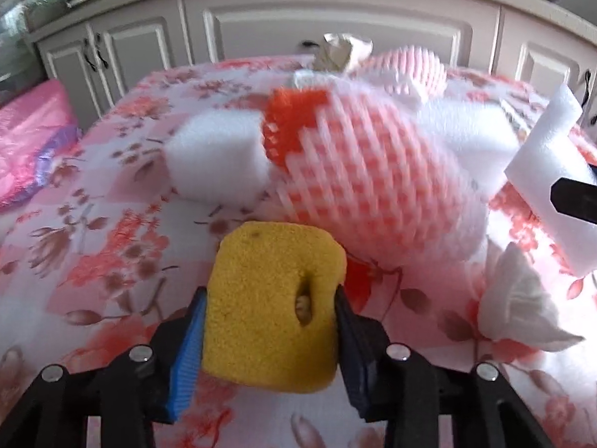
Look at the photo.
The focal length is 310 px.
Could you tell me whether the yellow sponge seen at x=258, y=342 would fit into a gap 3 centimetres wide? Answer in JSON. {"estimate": false}
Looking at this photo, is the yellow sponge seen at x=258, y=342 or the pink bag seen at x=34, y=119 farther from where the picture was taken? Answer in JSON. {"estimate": "pink bag"}
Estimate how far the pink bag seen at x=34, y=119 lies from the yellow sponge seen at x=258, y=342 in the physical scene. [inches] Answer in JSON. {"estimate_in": 13.9}
